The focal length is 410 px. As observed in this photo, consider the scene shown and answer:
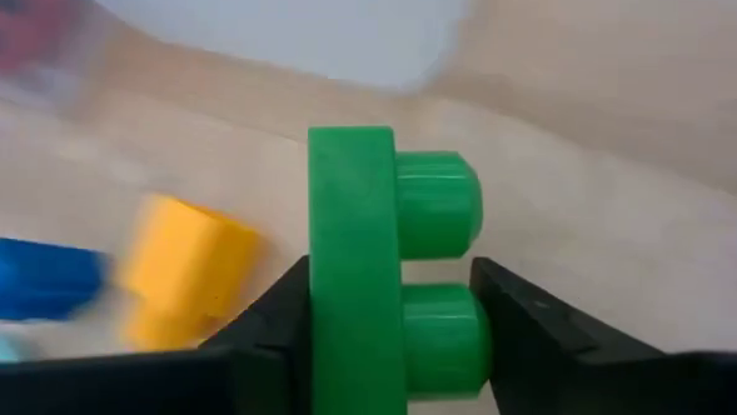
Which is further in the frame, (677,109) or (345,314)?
(677,109)

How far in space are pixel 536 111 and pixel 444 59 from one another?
4.5cm

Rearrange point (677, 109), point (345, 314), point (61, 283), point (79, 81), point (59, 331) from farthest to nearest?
point (79, 81), point (59, 331), point (61, 283), point (677, 109), point (345, 314)

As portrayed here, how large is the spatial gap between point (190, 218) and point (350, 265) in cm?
9.9

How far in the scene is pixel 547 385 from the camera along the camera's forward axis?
0.069m

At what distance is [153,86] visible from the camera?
0.748 ft

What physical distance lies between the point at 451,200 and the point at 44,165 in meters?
0.272

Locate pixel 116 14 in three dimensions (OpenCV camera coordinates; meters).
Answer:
(-0.159, -0.122, 0.250)

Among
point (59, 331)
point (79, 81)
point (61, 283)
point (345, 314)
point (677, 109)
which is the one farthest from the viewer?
point (79, 81)

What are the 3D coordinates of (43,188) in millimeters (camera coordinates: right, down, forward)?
(-201, -12, 243)

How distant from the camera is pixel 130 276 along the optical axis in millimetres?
161

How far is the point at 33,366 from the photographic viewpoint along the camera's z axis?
3.5 centimetres

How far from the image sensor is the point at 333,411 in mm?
78

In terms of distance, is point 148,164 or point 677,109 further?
point 148,164

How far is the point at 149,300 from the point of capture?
15.6 cm

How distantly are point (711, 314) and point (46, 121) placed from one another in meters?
0.356

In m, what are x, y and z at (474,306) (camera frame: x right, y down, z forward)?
(0.023, 0.022, 0.090)

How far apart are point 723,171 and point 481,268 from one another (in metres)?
0.114

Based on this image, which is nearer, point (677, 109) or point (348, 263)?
point (348, 263)

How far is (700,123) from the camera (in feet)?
0.487

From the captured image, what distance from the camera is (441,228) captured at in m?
0.092

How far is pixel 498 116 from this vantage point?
0.555ft

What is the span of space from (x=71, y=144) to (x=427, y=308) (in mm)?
257
